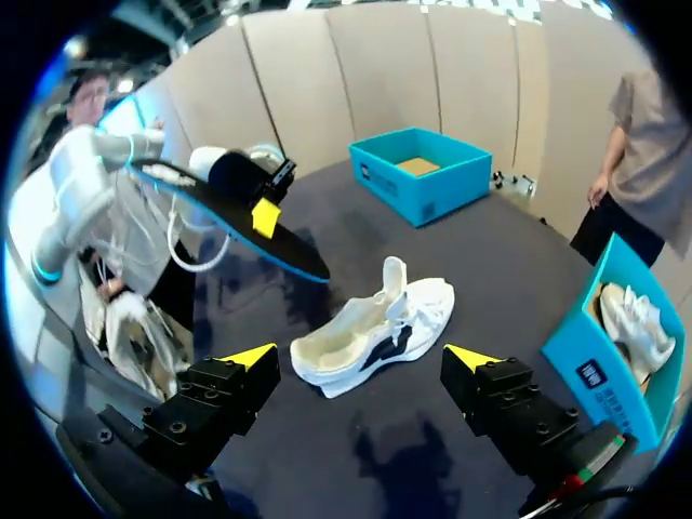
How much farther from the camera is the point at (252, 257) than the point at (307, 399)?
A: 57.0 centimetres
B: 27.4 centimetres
B
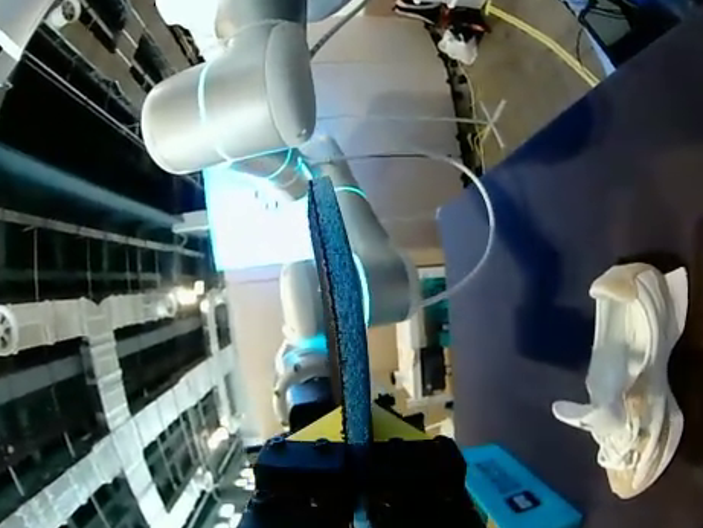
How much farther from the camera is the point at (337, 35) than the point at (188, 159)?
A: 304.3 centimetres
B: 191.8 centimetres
B
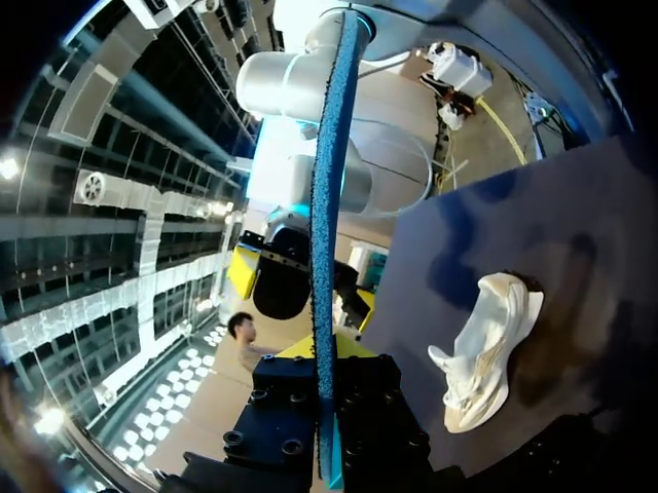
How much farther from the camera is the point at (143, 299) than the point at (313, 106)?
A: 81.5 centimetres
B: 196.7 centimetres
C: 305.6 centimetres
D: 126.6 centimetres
C
